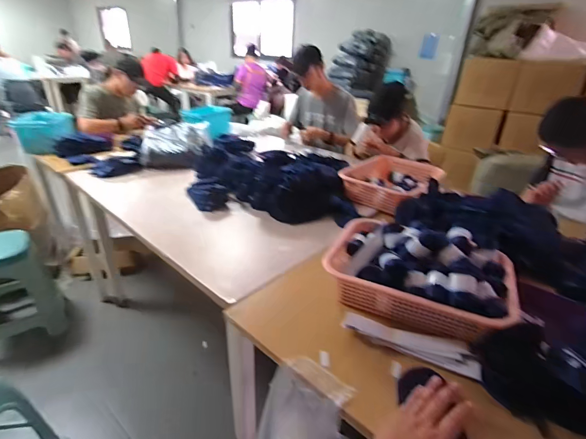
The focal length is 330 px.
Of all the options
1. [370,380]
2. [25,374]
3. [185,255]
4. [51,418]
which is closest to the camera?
[370,380]

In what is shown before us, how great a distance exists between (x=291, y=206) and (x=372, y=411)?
2.317 ft

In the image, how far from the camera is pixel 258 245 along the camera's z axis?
1136 mm

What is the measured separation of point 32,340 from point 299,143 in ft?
5.58

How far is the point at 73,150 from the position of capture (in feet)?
6.01

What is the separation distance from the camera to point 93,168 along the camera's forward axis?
4.883 ft

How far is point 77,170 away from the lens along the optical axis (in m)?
1.47

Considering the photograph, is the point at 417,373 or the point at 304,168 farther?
the point at 304,168

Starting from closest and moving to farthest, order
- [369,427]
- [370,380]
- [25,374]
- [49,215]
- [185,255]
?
[369,427], [370,380], [185,255], [25,374], [49,215]

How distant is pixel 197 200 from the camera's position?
3.950 ft

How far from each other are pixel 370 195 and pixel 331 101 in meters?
0.97

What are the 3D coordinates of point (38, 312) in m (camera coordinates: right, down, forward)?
(-1.211, 0.440, 1.575)

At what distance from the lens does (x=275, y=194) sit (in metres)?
1.16

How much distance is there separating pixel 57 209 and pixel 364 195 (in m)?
1.93

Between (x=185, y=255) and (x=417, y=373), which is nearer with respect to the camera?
(x=417, y=373)

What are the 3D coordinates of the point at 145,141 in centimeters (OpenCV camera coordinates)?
(-71.4, -37.6, 159.8)

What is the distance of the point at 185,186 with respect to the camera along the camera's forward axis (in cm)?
134.0

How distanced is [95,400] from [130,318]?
1.346ft

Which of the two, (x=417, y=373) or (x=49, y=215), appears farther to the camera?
(x=49, y=215)

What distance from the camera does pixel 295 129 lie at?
2.04m

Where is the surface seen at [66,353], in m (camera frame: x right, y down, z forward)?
(-1.111, 0.656, 1.623)

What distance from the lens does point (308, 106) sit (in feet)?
6.83

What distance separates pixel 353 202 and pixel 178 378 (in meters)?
1.25
